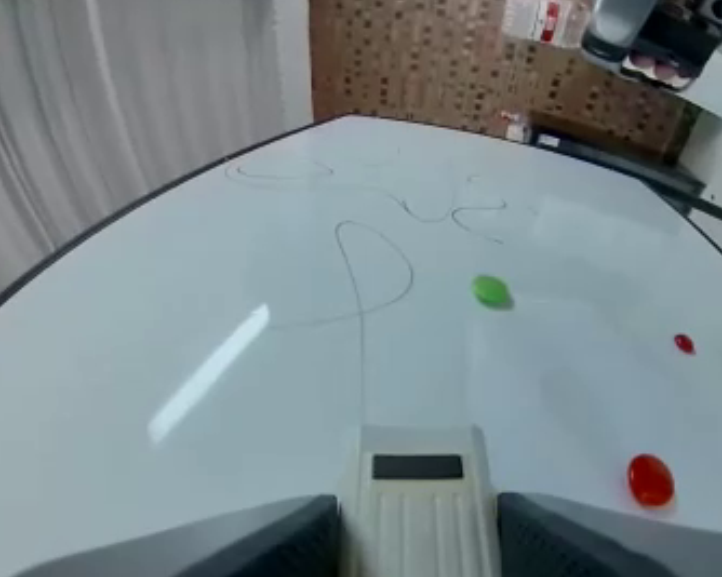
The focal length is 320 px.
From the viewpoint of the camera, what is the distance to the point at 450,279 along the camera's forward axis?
27.6 centimetres

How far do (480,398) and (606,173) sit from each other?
34.45 inches

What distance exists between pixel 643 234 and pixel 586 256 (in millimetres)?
203

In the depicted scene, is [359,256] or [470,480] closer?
[470,480]

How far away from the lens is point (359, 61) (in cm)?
198.3

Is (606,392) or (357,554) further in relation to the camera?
(606,392)

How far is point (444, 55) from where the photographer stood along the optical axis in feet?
5.909

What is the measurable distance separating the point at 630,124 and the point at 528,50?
2.720ft

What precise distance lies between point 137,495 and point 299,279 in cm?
19.0

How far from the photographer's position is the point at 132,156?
5.098 ft

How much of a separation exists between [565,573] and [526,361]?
0.161m

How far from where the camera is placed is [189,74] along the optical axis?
1.723 metres

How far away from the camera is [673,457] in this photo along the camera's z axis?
0.133 meters

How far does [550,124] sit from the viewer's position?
1636mm

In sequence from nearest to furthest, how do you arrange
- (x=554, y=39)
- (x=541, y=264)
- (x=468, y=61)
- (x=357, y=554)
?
(x=357, y=554) < (x=541, y=264) < (x=554, y=39) < (x=468, y=61)

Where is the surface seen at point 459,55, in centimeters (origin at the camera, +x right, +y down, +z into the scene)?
(55.4, -147.1, 177.0)

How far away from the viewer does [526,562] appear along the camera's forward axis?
71 mm

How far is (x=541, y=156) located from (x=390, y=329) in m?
0.756

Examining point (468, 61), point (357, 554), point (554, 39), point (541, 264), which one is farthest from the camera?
point (468, 61)

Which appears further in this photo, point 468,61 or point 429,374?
point 468,61

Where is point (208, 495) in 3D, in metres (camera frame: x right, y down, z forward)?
(-0.079, 0.100, 0.139)

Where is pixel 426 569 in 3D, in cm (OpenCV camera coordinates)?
(1.9, 9.3, 8.3)

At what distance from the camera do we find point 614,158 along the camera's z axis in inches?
55.19
